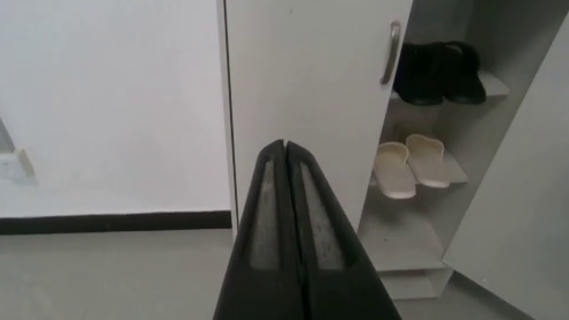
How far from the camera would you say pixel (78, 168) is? around 858 millimeters
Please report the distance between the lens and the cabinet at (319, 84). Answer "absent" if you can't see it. around 518 millimeters
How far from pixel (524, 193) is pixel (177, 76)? around 653 millimeters
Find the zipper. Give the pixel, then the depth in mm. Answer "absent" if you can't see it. absent
